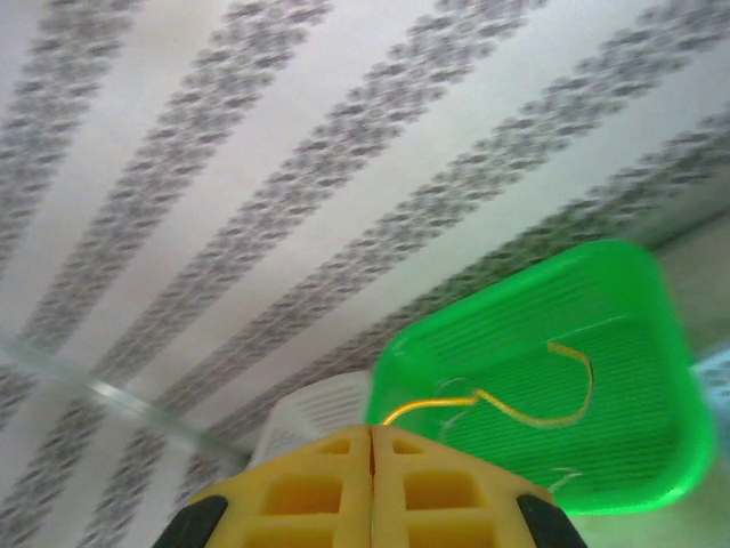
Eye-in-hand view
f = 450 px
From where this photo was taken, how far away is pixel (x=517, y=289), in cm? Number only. 52.7
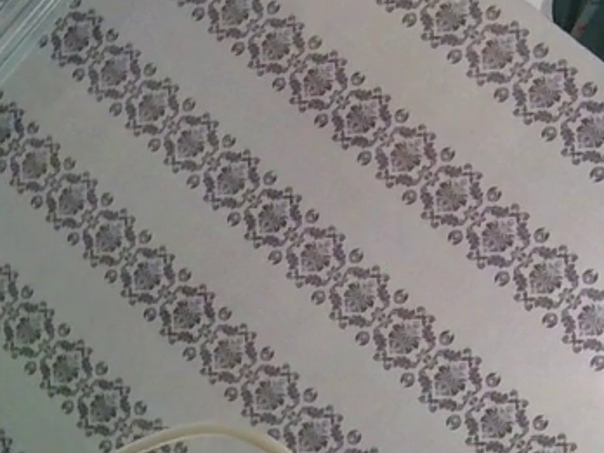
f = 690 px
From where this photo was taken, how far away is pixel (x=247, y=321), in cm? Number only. 69.6
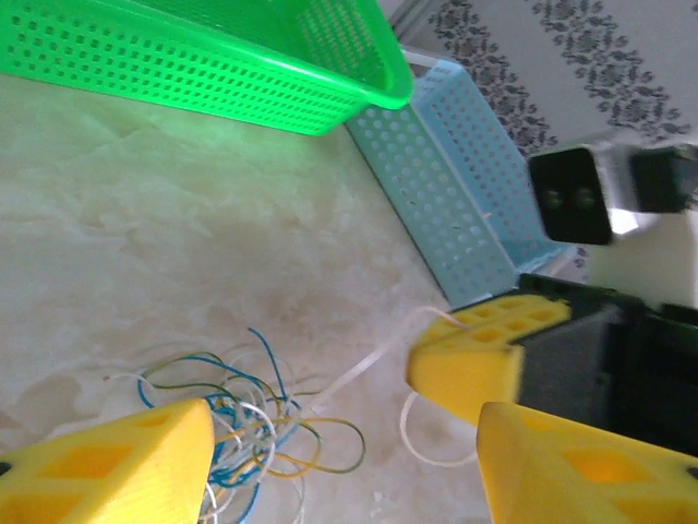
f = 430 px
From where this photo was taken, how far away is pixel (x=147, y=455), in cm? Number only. 6.8
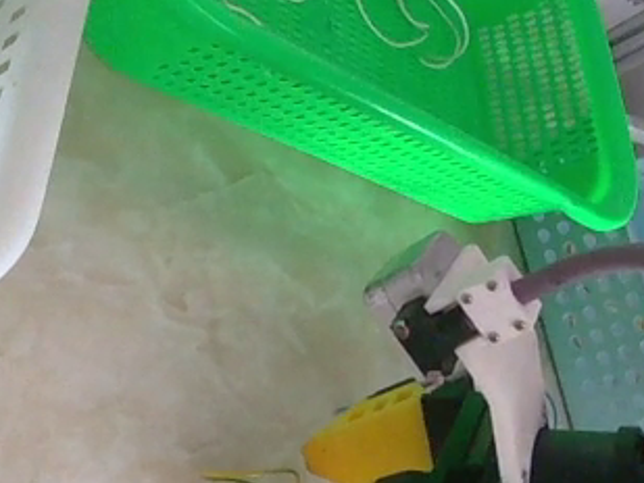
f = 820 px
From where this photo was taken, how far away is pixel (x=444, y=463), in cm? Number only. 27.1
